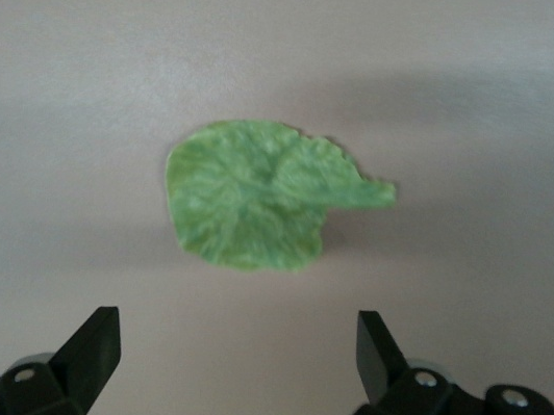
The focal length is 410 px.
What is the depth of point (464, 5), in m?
0.244
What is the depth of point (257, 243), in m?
0.280
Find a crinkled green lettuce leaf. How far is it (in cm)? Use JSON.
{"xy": [253, 185], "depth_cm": 27.2}
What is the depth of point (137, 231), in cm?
28.6
